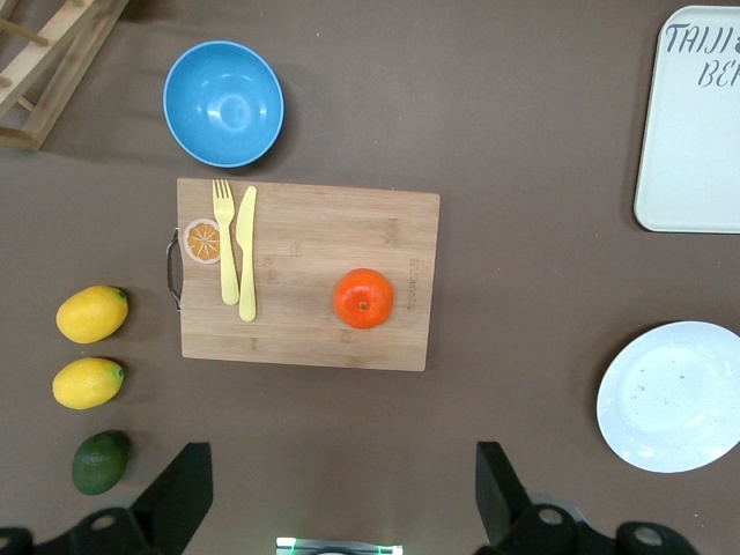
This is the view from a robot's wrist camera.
To grasp the orange at pixel (363,294), the gripper must open about 3 in.
